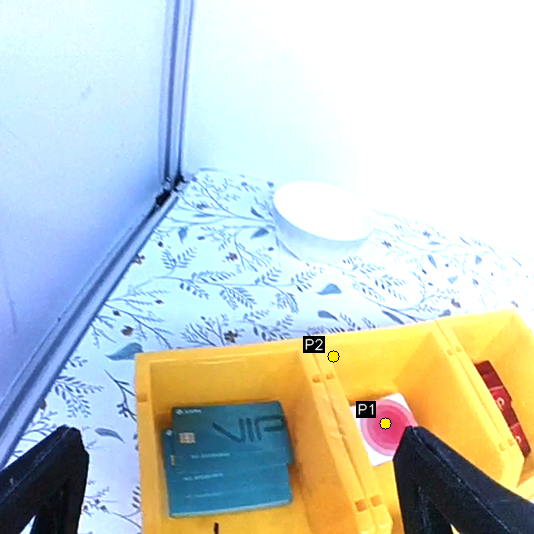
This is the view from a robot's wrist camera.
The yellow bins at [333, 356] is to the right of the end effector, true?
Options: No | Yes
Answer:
Yes
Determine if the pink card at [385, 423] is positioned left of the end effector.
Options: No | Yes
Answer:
No
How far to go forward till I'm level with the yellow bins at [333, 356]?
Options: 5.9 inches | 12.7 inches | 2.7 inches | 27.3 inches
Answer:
5.9 inches
